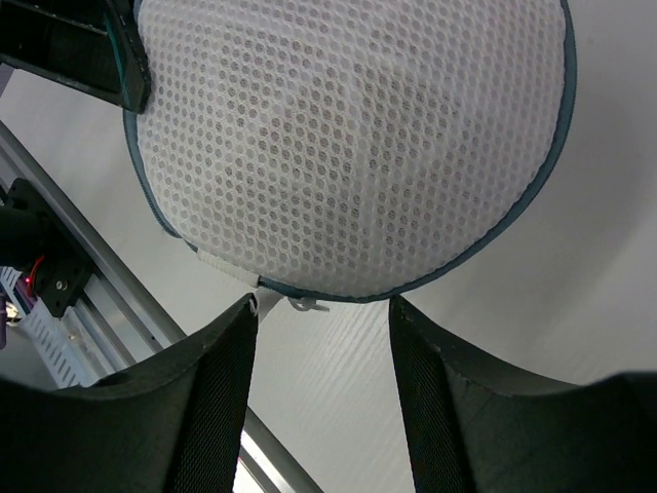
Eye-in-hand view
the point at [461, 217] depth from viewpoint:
13.2cm.
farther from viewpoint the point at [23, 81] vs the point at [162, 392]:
The point at [23, 81].
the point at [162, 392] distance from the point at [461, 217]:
10.3cm.
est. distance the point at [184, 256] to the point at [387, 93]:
27.3cm.
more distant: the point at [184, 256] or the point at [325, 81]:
The point at [184, 256].
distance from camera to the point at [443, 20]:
12.3cm.
